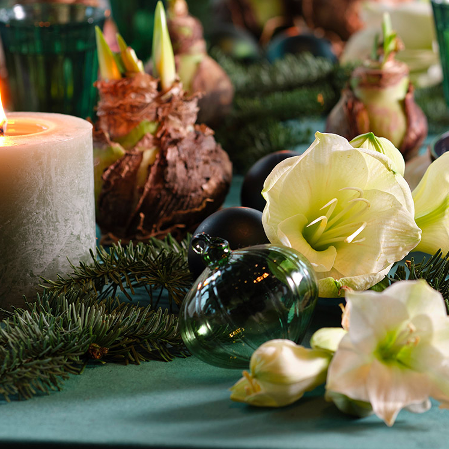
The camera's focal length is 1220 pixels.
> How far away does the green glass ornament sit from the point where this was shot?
~0.632 m.
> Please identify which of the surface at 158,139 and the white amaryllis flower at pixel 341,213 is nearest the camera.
The white amaryllis flower at pixel 341,213.
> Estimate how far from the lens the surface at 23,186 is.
~0.706 m.
